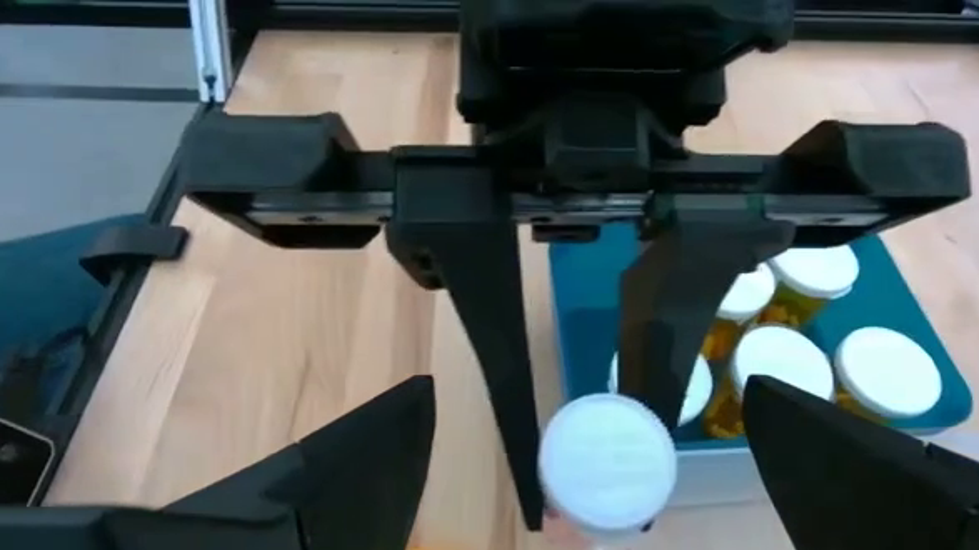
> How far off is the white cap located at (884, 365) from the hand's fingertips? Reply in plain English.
From the fingertips, the distance to the white cap located at (884, 365) comes to 20.4 cm.
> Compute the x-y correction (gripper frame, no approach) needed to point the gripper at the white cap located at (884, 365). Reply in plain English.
The sideways and vertical offset from the gripper's axis to the white cap located at (884, 365) is 15.0 cm to the right and 5.8 cm down.
